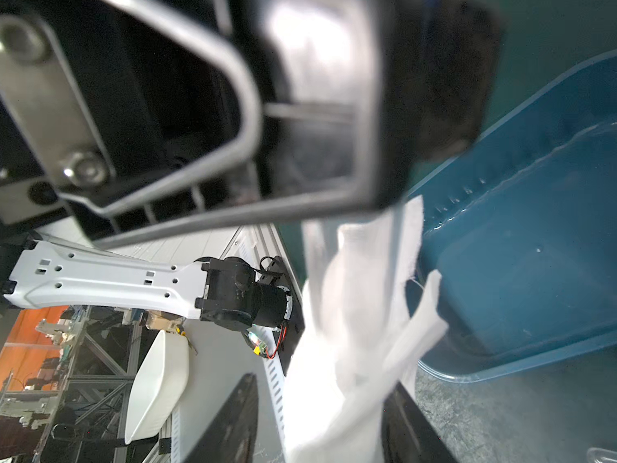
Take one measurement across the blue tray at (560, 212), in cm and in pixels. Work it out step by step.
Actual size ≈ 18.3 cm
Edges: (550, 83), (566, 357)
Apparent size = √((566 − 550)² + (357 − 83)²) = 274 px
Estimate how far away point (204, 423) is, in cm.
54.7
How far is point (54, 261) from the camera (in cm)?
28.9
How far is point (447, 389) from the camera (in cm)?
25.7
